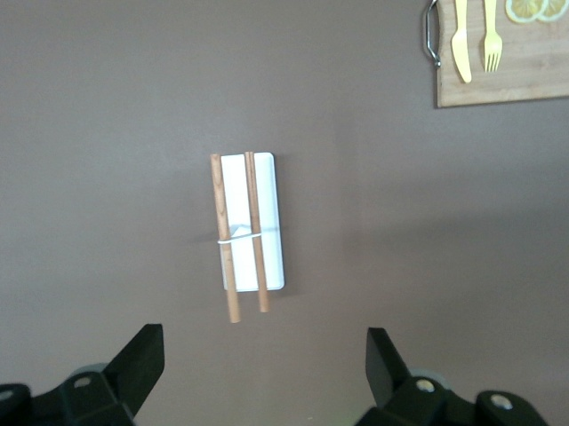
pixel (365, 327) z-depth = 625 millimetres
pixel (353, 224) z-depth = 598 millimetres
pixel (462, 147) z-depth = 572 millimetres
pixel (528, 71) z-depth = 543 millimetres
pixel (316, 337) z-depth = 631 millimetres
pixel (481, 307) z-depth = 612 millimetres
pixel (203, 93) range from camera = 573 millimetres
real distance pixel (316, 337) to pixel (203, 93) = 474 millimetres
